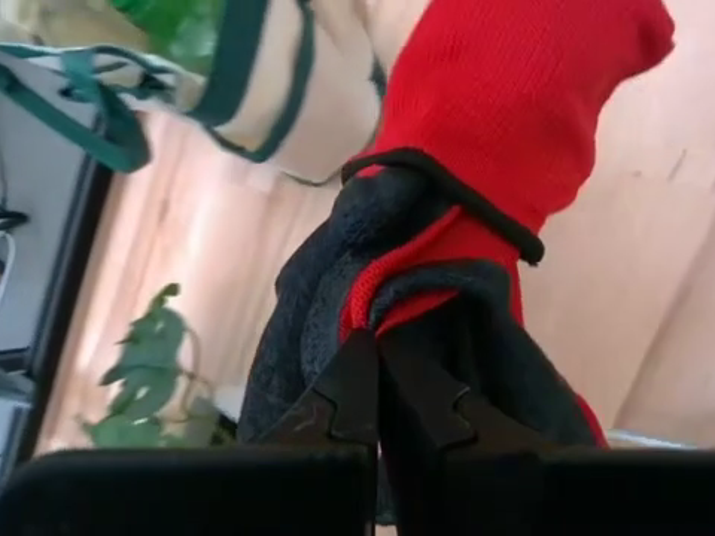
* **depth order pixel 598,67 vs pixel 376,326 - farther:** pixel 598,67
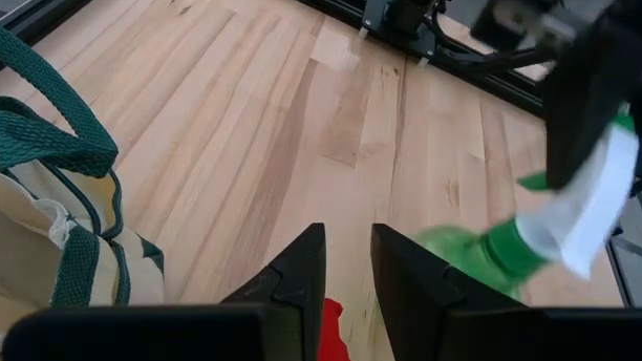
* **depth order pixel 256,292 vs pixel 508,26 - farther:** pixel 508,26
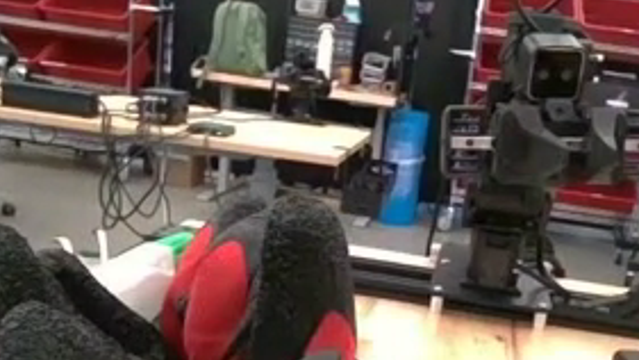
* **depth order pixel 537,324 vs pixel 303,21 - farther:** pixel 303,21
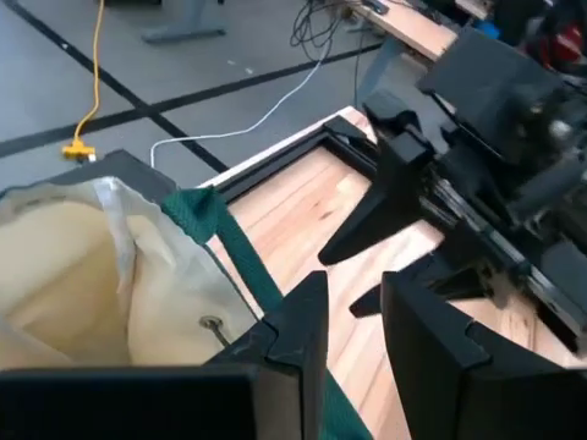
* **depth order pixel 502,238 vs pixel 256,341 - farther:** pixel 502,238
